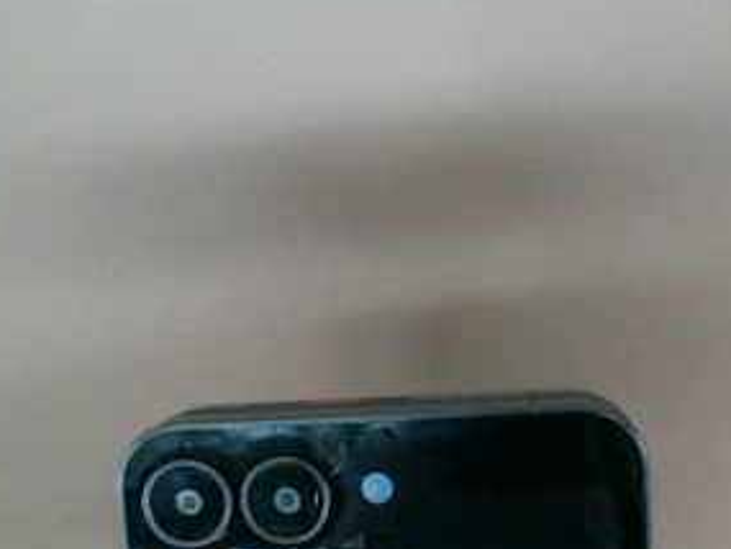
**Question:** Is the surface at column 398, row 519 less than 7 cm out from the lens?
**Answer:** No.

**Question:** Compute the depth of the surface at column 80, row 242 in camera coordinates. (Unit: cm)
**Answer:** Close to 27.6 cm.

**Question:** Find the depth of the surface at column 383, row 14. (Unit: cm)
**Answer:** The depth is 25.7 cm.

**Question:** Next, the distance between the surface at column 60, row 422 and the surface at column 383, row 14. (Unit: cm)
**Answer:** 14.4 cm or so.

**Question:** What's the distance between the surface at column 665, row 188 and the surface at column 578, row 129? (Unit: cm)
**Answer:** Around 2.9 cm, point to point.

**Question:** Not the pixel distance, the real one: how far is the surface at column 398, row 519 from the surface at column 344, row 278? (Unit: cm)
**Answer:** That's roughly 14.4 cm.

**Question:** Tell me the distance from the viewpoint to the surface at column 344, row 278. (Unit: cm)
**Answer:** Maybe 27.5 cm.

